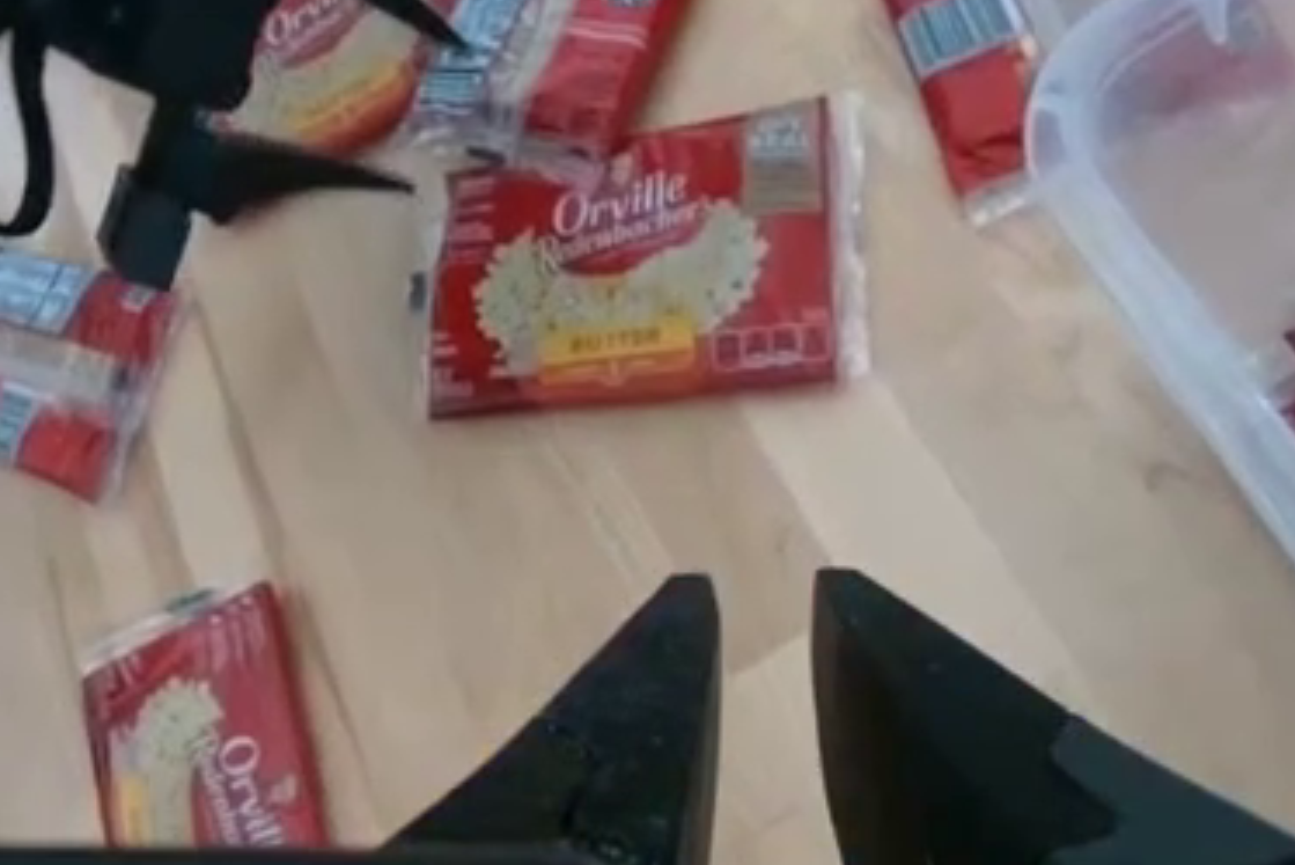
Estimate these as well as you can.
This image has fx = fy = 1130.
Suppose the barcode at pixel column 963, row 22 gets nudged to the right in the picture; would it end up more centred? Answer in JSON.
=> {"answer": "no"}
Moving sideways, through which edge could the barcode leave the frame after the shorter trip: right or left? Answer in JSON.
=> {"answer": "right"}
